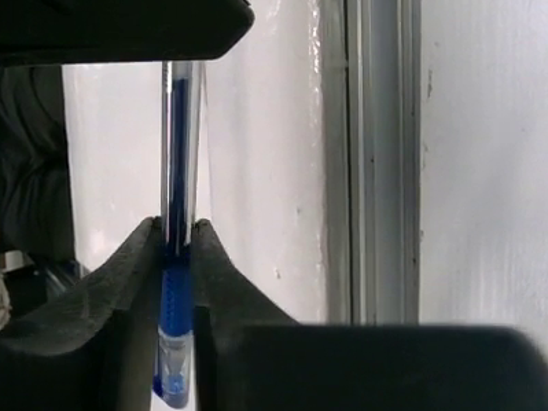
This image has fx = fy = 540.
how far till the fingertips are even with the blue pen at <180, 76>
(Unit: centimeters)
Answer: Measured along the approach axis, the fingertips are short of the blue pen at <180, 76> by 1.0 centimetres.
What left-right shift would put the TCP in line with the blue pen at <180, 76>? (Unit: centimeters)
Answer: Seen from the wrist camera, the blue pen at <180, 76> is offset from the fingertips by 0.2 centimetres to the right.
